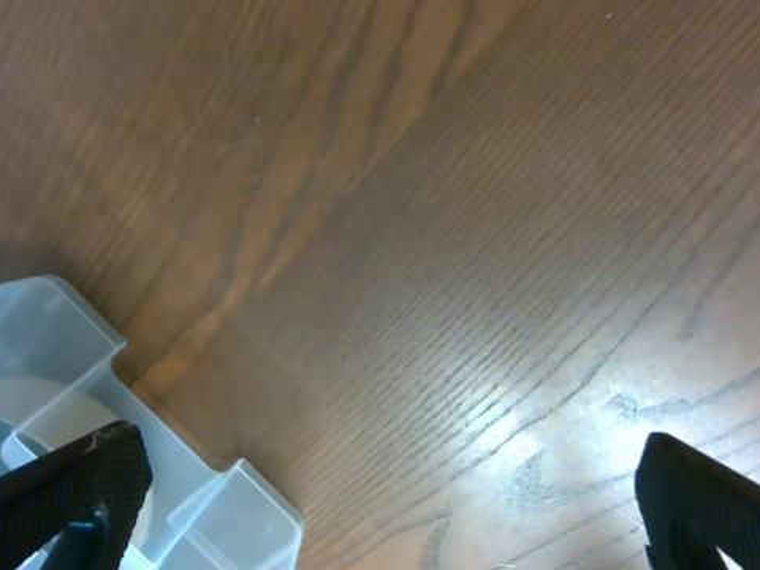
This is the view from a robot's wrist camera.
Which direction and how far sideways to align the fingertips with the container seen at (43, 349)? Left by 21.5 centimeters
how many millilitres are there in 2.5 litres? 2500 millilitres
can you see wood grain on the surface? yes, you can
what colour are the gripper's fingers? the gripper's fingers are black.
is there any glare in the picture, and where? yes, towards the lower right
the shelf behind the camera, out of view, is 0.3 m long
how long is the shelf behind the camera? 0.3 m
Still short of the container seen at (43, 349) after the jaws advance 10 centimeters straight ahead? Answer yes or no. Yes
